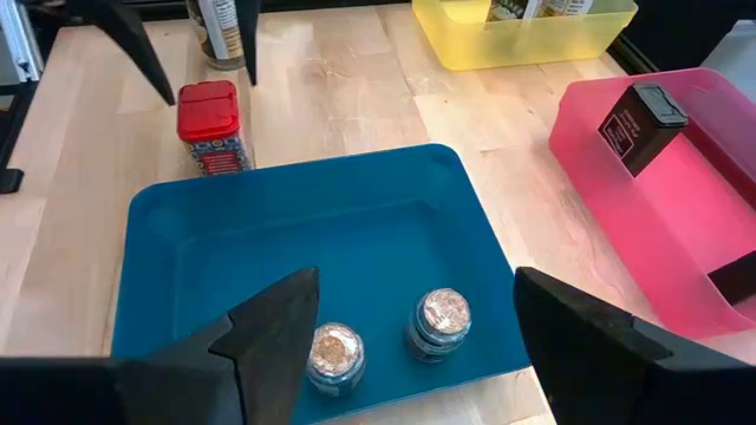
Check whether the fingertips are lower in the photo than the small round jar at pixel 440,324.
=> no
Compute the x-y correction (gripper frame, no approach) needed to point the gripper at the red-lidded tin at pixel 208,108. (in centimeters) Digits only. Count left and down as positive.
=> (15.2, -2.7)
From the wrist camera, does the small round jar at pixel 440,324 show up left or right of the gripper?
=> right
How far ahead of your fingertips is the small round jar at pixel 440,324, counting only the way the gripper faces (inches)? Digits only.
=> 4.3
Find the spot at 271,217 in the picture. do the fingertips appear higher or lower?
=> lower
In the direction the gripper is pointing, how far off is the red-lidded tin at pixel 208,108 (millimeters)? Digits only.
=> 228
